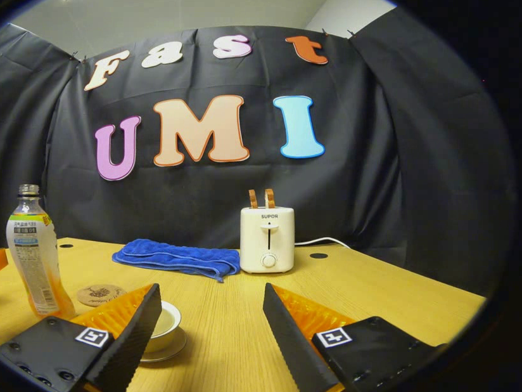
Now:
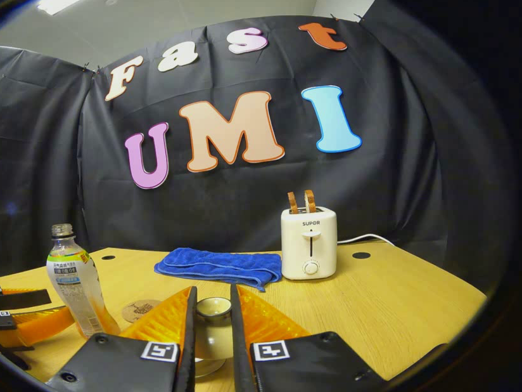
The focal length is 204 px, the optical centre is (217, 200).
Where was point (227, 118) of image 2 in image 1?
[199, 118]
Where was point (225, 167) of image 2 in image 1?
[191, 164]
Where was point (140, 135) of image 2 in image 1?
[111, 126]
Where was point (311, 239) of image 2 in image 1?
[269, 232]
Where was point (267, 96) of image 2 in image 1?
[240, 100]
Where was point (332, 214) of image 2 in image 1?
[291, 210]
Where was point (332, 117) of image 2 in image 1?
[299, 125]
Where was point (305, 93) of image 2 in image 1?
[276, 101]
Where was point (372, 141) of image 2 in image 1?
[335, 151]
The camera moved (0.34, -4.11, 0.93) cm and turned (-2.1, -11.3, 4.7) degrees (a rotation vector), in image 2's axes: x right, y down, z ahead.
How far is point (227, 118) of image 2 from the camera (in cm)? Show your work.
Same point in image 1: (199, 118)
Lens distortion: too large to triangulate
Depth by eye ~ 75.1 cm
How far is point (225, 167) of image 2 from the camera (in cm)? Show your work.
Same point in image 1: (191, 164)
Lens distortion: too large to triangulate
Depth by eye ~ 74.7 cm
